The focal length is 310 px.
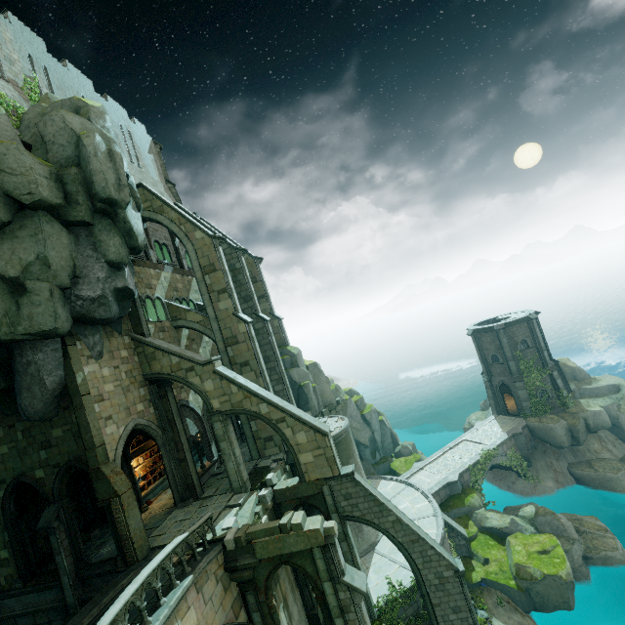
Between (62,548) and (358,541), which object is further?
(358,541)

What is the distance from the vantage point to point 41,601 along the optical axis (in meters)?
14.7

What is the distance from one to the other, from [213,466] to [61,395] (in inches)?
430

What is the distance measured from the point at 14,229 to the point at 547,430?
40682 mm

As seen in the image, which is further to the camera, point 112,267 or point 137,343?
point 137,343

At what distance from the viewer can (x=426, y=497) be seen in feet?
80.8

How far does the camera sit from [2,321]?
1267 centimetres

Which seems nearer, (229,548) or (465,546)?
(229,548)

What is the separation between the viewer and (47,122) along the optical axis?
50.5ft

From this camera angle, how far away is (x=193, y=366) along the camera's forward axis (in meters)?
17.8

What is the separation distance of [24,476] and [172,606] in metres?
10.7

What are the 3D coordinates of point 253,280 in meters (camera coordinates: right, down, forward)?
(-5.79, -3.11, 30.64)

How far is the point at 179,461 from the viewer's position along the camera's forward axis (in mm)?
18250

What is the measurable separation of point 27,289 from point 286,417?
516 inches

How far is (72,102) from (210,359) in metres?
15.4

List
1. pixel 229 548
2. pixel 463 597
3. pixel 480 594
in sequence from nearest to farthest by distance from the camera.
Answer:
pixel 229 548 < pixel 463 597 < pixel 480 594

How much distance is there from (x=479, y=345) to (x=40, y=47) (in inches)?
1760

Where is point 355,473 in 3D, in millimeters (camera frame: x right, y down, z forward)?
(2362, 8731, 16984)

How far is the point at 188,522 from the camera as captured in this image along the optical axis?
1573 cm

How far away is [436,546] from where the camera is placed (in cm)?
1603

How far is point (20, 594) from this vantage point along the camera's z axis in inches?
584

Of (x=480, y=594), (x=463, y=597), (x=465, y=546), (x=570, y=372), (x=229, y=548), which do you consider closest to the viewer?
(x=229, y=548)

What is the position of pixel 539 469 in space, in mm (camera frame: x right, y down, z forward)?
(21275, 14686, 29281)
